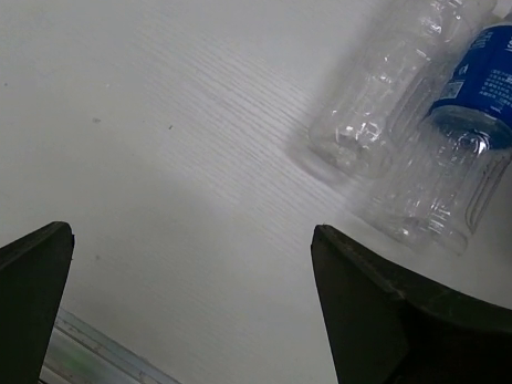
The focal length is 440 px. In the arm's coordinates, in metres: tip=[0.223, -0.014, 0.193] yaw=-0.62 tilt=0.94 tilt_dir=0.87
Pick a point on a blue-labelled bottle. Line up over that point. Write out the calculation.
Blue-labelled bottle: pixel (436, 192)
Going straight down, the gripper lands at: (174, 219)
Gap right in the image ≈ 0.208 m
Gap up in the image ≈ 0.022 m
Image right, in the arm's axes = (cos(yaw), sin(yaw)) = (cos(-0.62), sin(-0.62)) = (0.814, -0.581)
Image up, in the arm's axes = (-sin(yaw), cos(yaw)) = (0.581, 0.814)
Move = gap right * image right + gap up * image up = 0.208 * (0.814, -0.581) + 0.022 * (0.581, 0.814) = (0.182, -0.103) m
New position = tip + move = (0.223, -0.014) + (0.182, -0.103) = (0.405, -0.117) m
Distance to move = sqrt(0.182^2 + (-0.103)^2) = 0.209 m
Lined up before moving (within 0.02 m)? 0.209 >= 0.02, so no
